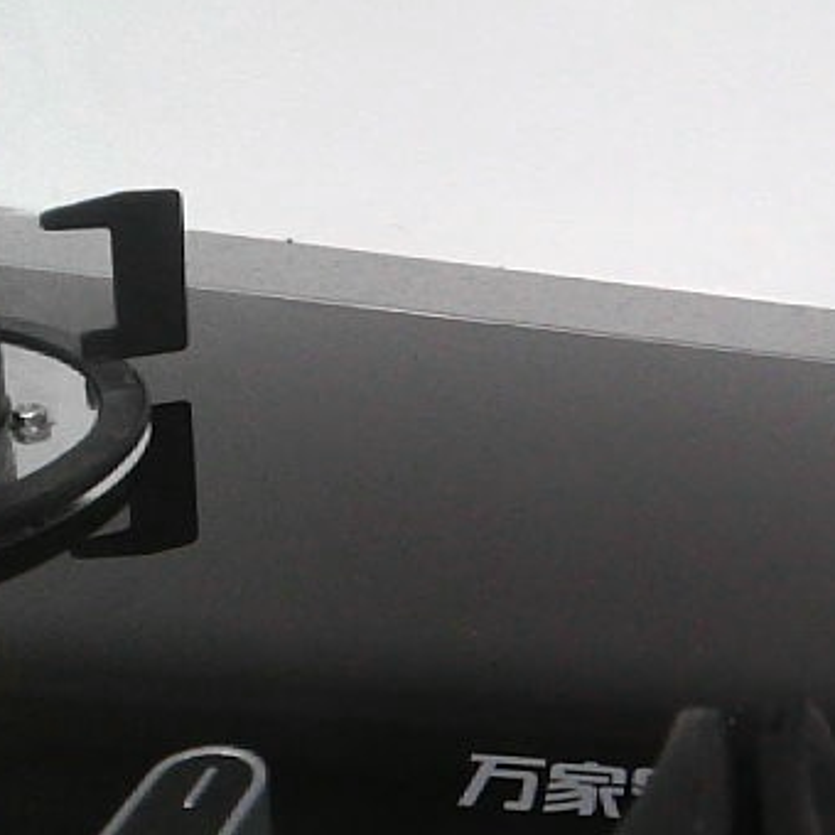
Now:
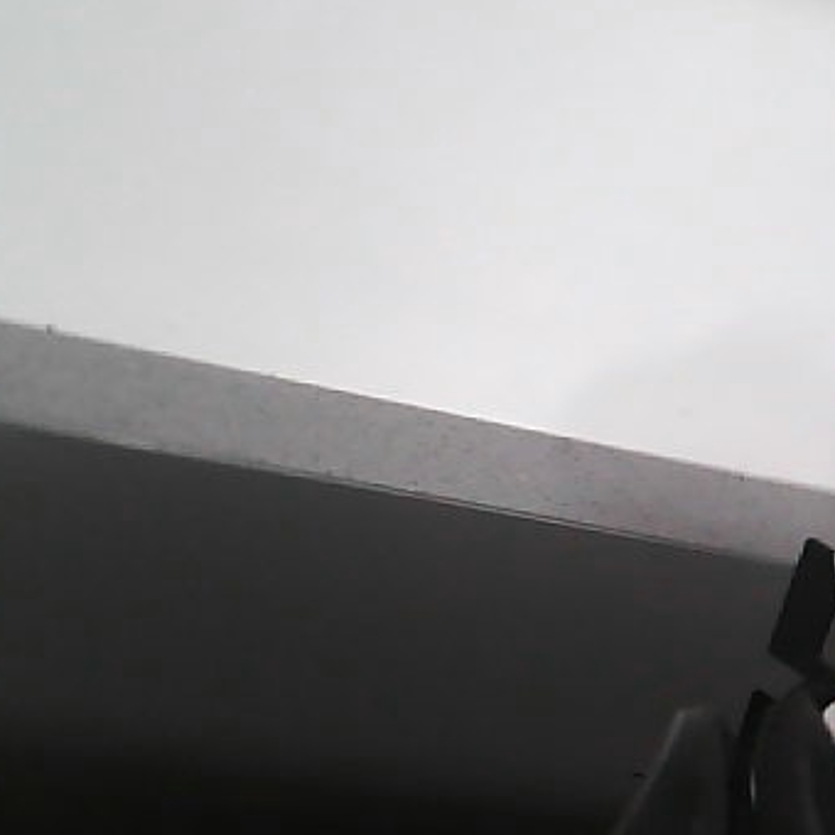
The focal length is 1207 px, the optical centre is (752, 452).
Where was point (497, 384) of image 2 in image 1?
[721, 255]
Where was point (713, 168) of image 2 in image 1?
out of view
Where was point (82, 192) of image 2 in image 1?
[308, 92]
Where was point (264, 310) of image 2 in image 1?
[487, 198]
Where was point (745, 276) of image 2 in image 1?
out of view
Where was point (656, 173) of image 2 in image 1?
out of view
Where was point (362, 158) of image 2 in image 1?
[570, 22]
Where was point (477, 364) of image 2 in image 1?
[699, 236]
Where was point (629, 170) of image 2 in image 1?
out of view
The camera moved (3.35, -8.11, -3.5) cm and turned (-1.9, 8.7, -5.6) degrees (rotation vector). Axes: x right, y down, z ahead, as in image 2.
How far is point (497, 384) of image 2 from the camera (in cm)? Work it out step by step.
In image 1: (721, 255)
Lens distortion: small
Corrected for the turn = (721, 255) rotated by (1.9, -8.7, 5.6) degrees = (557, 199)
Parallax in y = 199 - 384 = -185 px
Pixels from centre = 199 - 452 = -253 px
Depth = (focal length · move down - pixels from centre · move ahead) / parallax = (1207 · (-8.11) - (-253) · (-3.5)) / (-185) = (-9788.77 - 885.5) / (-185) = -10674.27 / (-185) = 57.7 cm
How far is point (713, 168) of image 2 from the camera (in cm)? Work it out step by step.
In image 1: out of view, so can't triangulate
Estimated depth ≈ 55.2 cm
